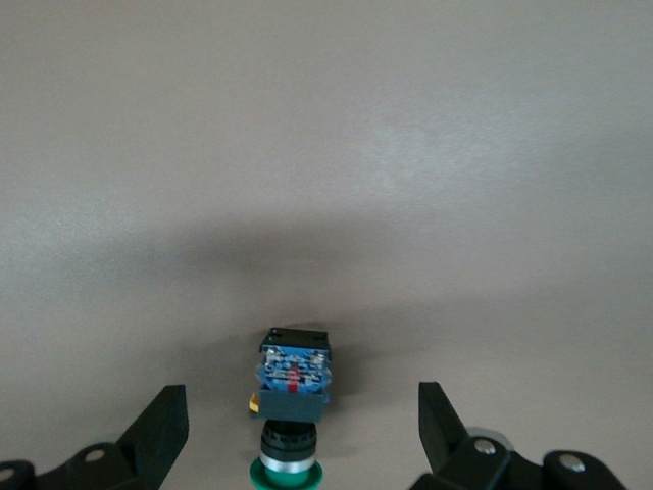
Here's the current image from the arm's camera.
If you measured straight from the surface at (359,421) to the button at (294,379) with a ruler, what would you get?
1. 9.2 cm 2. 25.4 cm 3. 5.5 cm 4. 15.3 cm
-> 3
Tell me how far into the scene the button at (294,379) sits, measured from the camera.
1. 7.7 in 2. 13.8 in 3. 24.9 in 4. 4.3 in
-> 1
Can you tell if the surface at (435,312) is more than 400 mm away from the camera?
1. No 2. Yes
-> 1
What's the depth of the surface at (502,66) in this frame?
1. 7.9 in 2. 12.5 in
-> 1
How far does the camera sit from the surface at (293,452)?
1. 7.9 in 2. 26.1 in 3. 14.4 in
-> 1
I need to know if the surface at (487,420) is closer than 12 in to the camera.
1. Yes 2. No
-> 1
